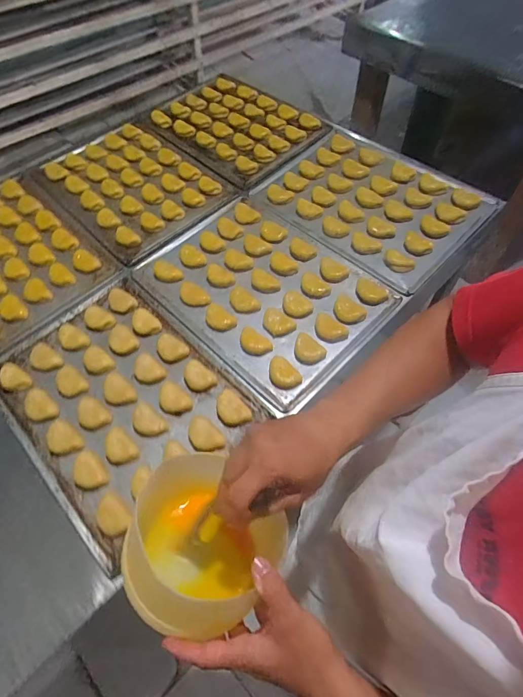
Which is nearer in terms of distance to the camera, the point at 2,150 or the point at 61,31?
the point at 61,31

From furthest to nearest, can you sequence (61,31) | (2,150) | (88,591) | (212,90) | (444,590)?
(2,150) → (61,31) → (212,90) → (88,591) → (444,590)

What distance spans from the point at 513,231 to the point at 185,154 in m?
1.662

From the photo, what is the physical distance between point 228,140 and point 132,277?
517 millimetres

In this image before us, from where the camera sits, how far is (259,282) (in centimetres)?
78.0

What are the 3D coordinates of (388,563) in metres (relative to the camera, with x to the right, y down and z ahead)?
(0.090, 0.152, 0.279)

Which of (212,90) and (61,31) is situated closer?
(212,90)

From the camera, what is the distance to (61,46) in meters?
1.794

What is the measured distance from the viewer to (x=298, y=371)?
27.21 inches

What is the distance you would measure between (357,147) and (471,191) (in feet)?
0.969

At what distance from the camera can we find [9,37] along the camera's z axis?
1.649m

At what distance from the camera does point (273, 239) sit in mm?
860

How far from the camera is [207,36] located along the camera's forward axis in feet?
7.216

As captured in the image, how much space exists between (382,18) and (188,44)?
118.0 centimetres

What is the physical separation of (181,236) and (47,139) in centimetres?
187.2

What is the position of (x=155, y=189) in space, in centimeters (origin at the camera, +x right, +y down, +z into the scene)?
(-25.1, -37.7, 93.0)

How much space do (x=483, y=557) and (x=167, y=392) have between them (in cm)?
51.2

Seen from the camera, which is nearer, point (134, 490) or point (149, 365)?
point (134, 490)

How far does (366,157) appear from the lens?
0.954 m

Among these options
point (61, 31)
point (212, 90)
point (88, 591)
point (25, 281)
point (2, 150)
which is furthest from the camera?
point (2, 150)

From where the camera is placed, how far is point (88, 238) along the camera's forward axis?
877mm

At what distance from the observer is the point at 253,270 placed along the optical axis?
2.630ft

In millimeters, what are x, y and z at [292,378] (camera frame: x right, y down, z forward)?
(53, 51, 669)
